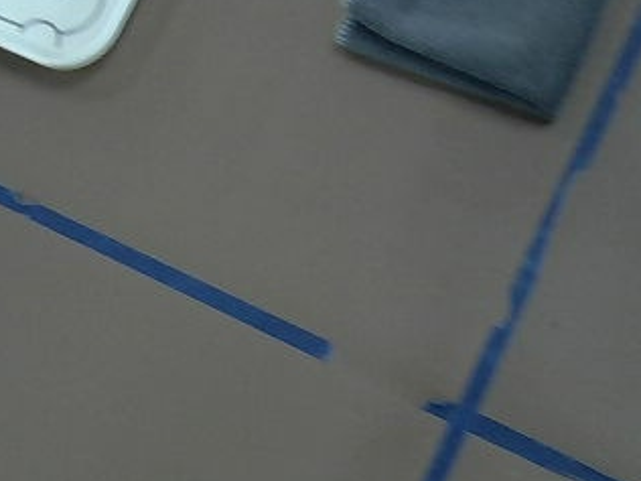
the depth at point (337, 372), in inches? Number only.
17.8
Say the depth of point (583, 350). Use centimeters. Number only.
42.4
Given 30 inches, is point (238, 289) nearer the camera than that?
Yes.
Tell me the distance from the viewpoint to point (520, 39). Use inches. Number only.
17.9
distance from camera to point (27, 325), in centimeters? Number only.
50.2
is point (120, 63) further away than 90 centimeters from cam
No.
